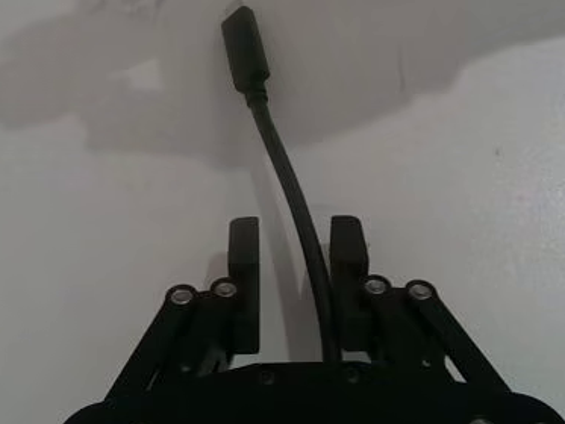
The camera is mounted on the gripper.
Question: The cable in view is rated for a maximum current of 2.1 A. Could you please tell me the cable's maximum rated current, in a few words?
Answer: 2.1 A

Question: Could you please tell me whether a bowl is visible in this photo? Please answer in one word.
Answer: No

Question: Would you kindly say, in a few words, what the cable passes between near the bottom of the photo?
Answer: The gripper's two fingers

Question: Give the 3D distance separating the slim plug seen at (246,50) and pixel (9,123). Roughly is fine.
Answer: approx 9 cm

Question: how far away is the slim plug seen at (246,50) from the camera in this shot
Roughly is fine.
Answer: 20 cm.

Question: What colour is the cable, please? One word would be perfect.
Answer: Black

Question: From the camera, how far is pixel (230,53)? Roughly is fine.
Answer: Depth: 20 cm.

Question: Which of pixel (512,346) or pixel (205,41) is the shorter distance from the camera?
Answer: Pixel (512,346) is closer to the camera.

